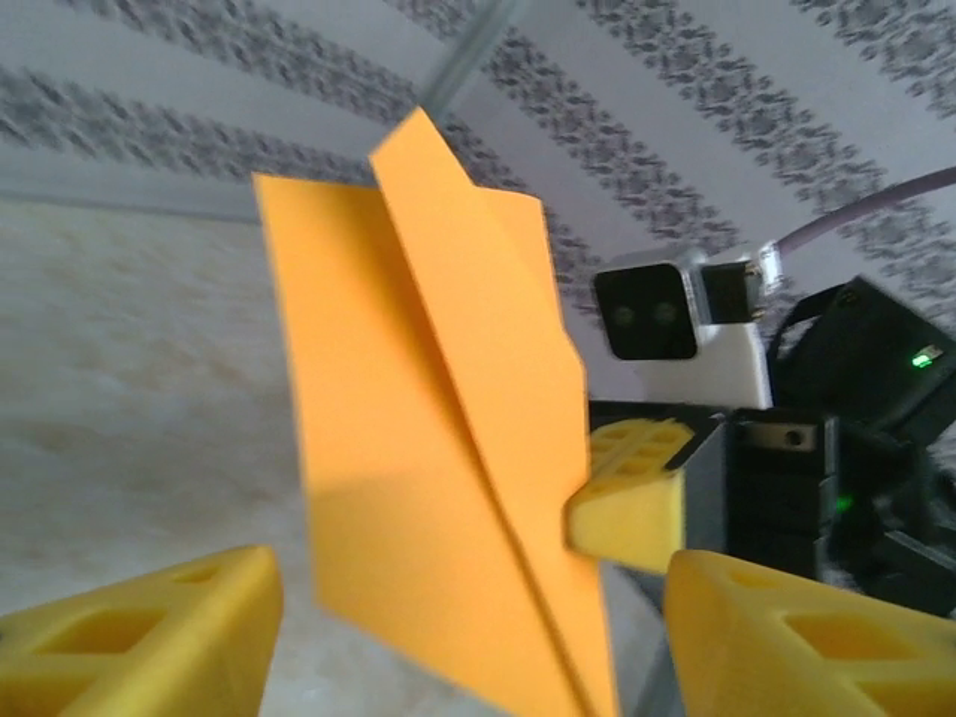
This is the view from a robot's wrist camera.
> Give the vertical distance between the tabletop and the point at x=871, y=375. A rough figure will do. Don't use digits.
Three hundred sixty-six millimetres
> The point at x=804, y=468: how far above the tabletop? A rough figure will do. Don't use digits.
Three hundred twenty-nine millimetres
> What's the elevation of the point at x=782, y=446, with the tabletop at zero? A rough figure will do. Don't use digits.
Three hundred twenty-nine millimetres
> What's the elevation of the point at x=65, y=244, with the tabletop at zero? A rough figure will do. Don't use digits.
Zero millimetres
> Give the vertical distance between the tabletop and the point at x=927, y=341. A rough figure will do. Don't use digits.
Three hundred ninety millimetres
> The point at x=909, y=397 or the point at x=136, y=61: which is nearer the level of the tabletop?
The point at x=136, y=61
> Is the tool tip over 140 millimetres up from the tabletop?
Yes
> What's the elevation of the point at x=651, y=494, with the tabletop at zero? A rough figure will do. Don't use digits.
Three hundred one millimetres
